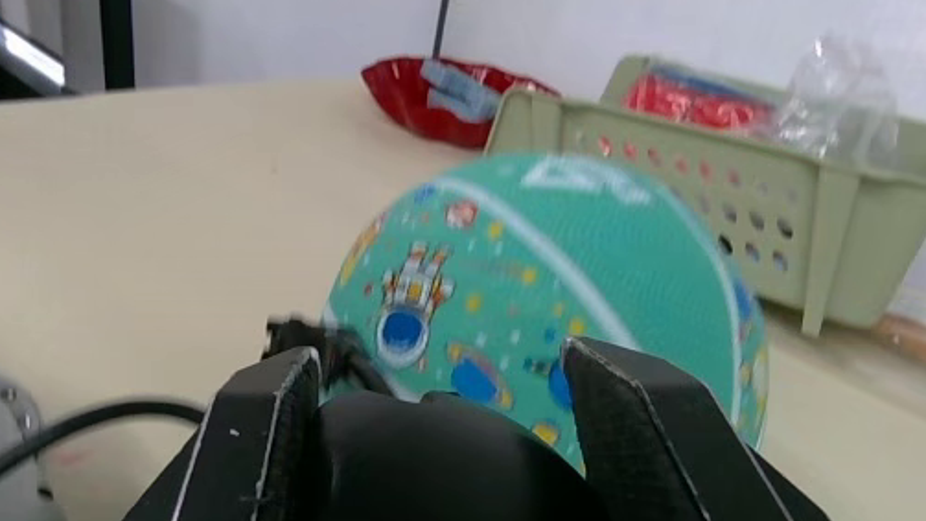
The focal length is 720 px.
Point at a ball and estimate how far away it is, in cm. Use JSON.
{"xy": [520, 254], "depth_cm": 22.2}
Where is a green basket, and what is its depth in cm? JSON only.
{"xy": [825, 236], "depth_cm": 44.4}
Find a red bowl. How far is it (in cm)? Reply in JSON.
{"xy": [396, 85], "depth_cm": 79.7}
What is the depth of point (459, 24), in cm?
97.8
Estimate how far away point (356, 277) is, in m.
0.258
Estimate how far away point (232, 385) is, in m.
0.079
